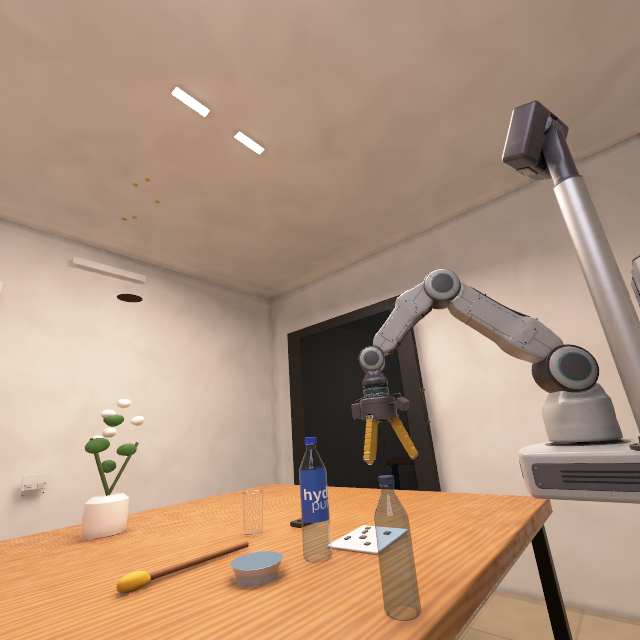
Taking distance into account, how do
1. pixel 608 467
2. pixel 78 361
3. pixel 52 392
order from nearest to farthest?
pixel 608 467 → pixel 52 392 → pixel 78 361

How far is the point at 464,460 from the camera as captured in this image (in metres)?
2.423

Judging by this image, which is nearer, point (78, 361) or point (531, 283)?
point (531, 283)

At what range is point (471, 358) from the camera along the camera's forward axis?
252.4 cm

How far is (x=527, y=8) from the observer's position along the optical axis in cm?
142.5

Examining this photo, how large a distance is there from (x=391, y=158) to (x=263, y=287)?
2134 millimetres

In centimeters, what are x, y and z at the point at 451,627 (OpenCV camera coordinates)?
(22.9, 53.6, 59.2)

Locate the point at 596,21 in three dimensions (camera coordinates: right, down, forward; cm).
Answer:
(121.5, -131.2, 149.3)

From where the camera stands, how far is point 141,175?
2139 millimetres

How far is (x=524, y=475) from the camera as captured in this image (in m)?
0.664

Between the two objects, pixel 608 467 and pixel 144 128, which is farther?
pixel 144 128

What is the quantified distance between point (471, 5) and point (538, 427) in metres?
2.265

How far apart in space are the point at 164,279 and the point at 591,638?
12.278 ft

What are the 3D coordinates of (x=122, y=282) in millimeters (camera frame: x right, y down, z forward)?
(-1707, -324, 2935)

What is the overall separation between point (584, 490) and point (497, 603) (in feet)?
6.808

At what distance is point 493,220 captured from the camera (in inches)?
102.78

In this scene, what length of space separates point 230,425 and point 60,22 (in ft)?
9.830

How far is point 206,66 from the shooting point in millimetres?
1548

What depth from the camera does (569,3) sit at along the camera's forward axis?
4.657ft

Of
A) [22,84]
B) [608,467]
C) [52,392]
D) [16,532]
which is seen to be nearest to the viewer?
[608,467]

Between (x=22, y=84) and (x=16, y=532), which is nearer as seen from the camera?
(x=22, y=84)

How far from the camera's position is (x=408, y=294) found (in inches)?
35.14

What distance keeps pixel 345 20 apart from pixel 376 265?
80.11 inches
